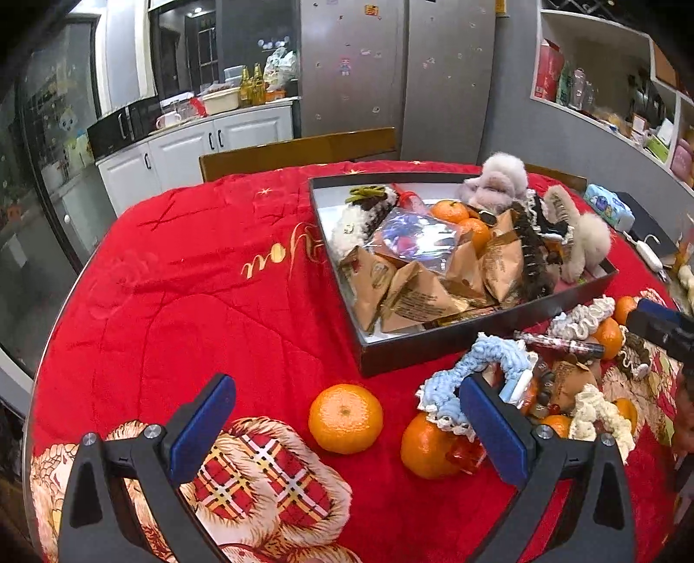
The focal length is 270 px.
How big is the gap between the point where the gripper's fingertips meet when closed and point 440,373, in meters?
0.050

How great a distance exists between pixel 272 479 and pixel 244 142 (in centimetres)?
159.3

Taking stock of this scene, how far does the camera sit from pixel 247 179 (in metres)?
0.366

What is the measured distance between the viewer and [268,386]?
15.2cm

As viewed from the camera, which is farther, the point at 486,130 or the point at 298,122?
the point at 298,122

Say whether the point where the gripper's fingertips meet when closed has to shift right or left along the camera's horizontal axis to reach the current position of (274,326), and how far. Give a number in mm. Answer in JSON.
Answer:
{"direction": "left", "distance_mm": 52}

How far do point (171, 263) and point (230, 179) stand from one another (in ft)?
0.711

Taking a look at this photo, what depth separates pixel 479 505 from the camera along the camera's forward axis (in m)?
0.100

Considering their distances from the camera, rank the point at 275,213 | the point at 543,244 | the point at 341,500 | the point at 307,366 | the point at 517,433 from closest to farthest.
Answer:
1. the point at 517,433
2. the point at 341,500
3. the point at 307,366
4. the point at 543,244
5. the point at 275,213

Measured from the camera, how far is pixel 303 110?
0.886m

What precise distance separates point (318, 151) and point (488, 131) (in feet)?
3.495

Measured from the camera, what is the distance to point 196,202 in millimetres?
323

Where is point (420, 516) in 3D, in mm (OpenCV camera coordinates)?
(38, 115, 100)

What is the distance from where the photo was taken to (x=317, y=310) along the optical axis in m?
0.192

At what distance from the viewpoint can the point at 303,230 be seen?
0.254m

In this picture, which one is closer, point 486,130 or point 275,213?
point 275,213

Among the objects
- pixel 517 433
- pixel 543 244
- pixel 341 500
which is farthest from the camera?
pixel 543 244

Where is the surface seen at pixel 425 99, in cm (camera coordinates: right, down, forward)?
(34.6, -88.1, 90.8)

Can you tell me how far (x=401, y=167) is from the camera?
39.2cm

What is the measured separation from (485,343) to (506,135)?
135.9cm

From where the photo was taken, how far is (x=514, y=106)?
2.696 ft

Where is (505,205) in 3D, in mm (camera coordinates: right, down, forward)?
(169, -99, 236)

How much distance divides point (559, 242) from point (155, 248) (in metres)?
0.435

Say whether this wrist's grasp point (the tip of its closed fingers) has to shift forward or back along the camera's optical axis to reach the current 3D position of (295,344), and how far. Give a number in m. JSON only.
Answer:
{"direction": "forward", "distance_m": 0.043}

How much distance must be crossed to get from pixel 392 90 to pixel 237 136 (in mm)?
881

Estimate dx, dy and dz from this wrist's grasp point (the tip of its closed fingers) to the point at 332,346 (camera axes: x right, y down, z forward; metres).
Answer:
(-0.010, -0.002, 0.043)

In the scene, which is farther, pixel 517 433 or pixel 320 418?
pixel 320 418
